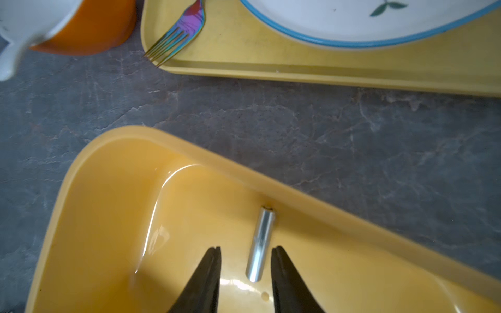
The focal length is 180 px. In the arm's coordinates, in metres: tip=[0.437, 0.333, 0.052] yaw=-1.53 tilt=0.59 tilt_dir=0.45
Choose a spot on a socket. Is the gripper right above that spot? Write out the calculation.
Socket: pixel (261, 244)
Going straight down, the gripper lands at: (256, 237)
Error right in the picture ≈ 0.004 m
Error up in the picture ≈ -0.004 m
Picture right, in the arm's axes = (cos(yaw), sin(yaw)) = (cos(-1.53), sin(-1.53)) = (0.041, -0.999)
Picture up, in the arm's axes = (-sin(yaw), cos(yaw)) = (0.999, 0.041)
Move = error right × picture right + error up × picture up = 0.004 × (0.041, -0.999) + (-0.004) × (0.999, 0.041) = (-0.004, -0.004) m
Goal = tip + move = (0.437, 0.333) + (-0.004, -0.004) = (0.433, 0.329) m
Length of the move = √((-0.004)² + (-0.004)²) = 0.006 m
Lined up (within 0.02 m)? 0.006 < 0.02, so yes
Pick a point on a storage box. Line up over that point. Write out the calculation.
Storage box: pixel (108, 205)
Going straight down, the gripper lands at: (256, 237)
Error right in the picture ≈ -0.092 m
Error up in the picture ≈ 0.021 m
Picture right, in the arm's axes = (cos(yaw), sin(yaw)) = (cos(-1.53), sin(-1.53)) = (0.041, -0.999)
Picture up, in the arm's axes = (-sin(yaw), cos(yaw)) = (0.999, 0.041)
Move = error right × picture right + error up × picture up = -0.092 × (0.041, -0.999) + 0.021 × (0.999, 0.041) = (0.017, 0.093) m
Goal = tip + move = (0.437, 0.333) + (0.017, 0.093) = (0.454, 0.426) m
Length of the move = √(0.017² + 0.093²) = 0.095 m
Lined up before the move (within 0.02 m)? 0.095 ≥ 0.02, so no
